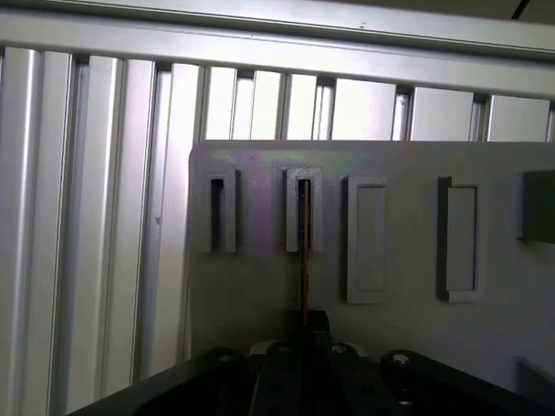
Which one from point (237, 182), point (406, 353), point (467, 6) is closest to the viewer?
point (406, 353)

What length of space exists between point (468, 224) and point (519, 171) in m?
0.039

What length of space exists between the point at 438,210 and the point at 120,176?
154 mm

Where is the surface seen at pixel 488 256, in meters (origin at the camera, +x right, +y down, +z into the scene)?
(0.102, 0.024, 0.174)

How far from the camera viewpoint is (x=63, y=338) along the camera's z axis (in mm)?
176

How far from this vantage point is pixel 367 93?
17.7 centimetres

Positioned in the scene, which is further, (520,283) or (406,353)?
(520,283)

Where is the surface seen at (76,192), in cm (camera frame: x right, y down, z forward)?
(-9.9, -0.8, 17.5)

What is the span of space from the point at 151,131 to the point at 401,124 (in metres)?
0.123

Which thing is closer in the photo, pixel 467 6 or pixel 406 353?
pixel 406 353

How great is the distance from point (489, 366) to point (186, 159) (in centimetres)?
18.1

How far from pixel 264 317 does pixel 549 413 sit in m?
0.112

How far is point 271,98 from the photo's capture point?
0.176 metres

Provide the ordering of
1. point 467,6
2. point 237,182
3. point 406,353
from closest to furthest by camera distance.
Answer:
point 406,353 < point 237,182 < point 467,6

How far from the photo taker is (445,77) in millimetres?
179

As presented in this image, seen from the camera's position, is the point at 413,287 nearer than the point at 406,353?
No

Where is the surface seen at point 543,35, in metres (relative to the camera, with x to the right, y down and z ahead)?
(0.132, -0.086, 0.180)

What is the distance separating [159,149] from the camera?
17.6cm

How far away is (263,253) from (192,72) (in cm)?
9.4

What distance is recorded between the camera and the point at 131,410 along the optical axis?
0.081m

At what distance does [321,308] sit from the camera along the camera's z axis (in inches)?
6.73

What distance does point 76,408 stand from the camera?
176mm

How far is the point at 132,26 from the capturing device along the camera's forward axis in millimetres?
175
